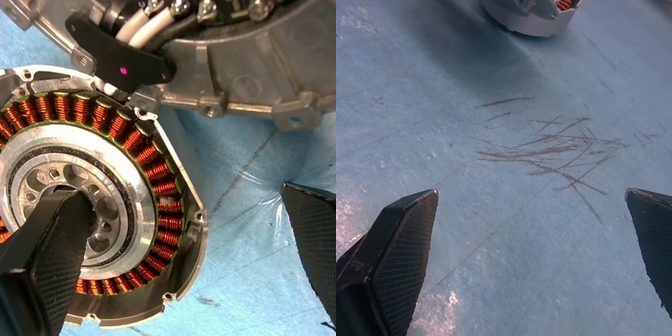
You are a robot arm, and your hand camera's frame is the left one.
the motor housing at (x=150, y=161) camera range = 3.3 in
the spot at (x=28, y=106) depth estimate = 3.3 in
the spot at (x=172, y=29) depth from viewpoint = 2.5 in
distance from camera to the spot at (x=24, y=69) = 3.3 in
